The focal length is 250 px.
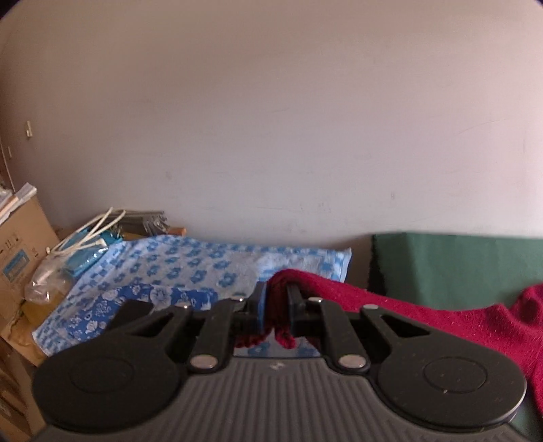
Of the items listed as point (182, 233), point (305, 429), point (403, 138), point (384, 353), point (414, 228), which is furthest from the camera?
point (182, 233)

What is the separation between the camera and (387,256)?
46.5 cm

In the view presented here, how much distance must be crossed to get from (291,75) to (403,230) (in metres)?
0.393

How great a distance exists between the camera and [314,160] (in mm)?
495

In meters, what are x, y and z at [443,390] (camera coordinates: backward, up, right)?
(-0.040, -0.041, 0.042)

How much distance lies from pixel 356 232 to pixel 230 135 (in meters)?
0.351

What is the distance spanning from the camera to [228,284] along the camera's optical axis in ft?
1.479

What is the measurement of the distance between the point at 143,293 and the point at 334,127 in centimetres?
50.1

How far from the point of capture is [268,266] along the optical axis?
1.562 feet

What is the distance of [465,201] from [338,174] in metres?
0.286

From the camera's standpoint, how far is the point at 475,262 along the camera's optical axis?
36.0cm

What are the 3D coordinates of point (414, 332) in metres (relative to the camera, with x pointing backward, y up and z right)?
(-0.073, -0.039, 0.050)

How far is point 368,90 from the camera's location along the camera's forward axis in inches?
15.22

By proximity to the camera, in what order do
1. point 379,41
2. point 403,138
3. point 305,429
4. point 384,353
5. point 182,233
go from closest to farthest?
1. point 305,429
2. point 384,353
3. point 379,41
4. point 403,138
5. point 182,233

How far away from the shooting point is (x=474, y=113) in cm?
32.4

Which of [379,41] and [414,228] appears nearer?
[379,41]

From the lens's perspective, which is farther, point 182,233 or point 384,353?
point 182,233

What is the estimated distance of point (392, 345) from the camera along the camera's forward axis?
0.063 metres

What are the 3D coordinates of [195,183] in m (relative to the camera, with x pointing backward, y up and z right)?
(-0.618, 0.098, -0.196)

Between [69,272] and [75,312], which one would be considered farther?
[69,272]

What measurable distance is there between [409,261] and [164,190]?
2.078 ft

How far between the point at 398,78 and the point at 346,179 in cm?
23.0

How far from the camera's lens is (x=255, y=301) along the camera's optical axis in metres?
0.107
